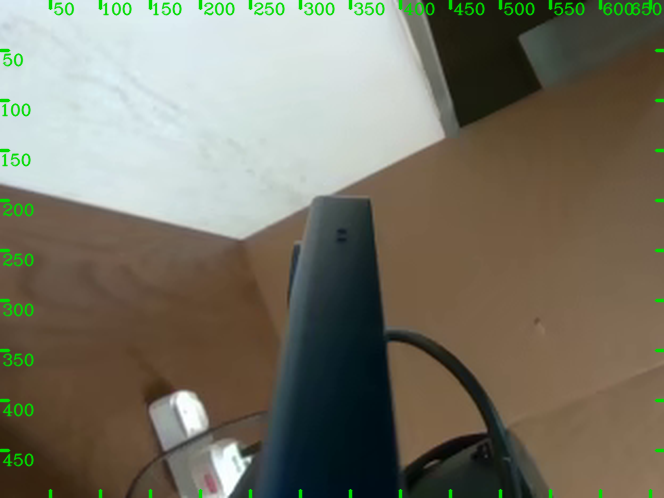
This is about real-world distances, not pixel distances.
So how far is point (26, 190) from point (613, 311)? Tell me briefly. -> Estimated: 0.731 meters.
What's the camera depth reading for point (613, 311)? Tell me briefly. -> Estimated at 0.922 meters.
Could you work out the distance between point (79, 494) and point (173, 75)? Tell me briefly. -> The distance is about 0.319 meters.
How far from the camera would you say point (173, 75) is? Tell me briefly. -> Maybe 0.526 meters.
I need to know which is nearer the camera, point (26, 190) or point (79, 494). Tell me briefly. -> That would be point (79, 494).
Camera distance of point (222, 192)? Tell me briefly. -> 0.841 meters from the camera.
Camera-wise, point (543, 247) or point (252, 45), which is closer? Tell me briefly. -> The closer one is point (252, 45).
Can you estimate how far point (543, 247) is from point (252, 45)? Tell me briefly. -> About 0.572 meters apart.
